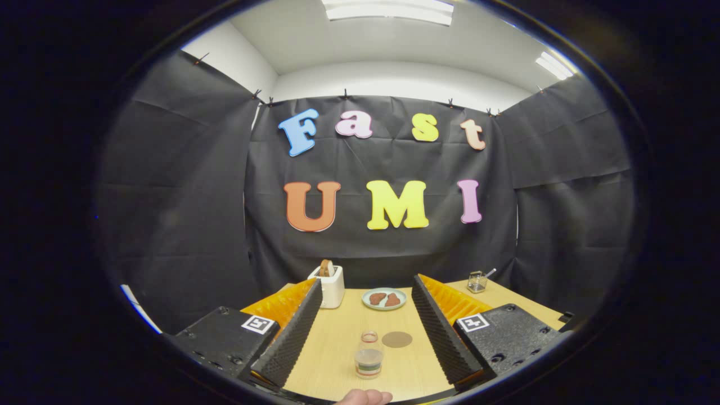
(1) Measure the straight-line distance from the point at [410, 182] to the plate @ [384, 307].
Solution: 75.3 cm
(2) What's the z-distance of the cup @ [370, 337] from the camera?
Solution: 26.3 cm
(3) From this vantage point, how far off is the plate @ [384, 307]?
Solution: 64.6 cm
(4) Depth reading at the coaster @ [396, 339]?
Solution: 43.8 cm
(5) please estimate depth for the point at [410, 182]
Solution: 101.5 cm
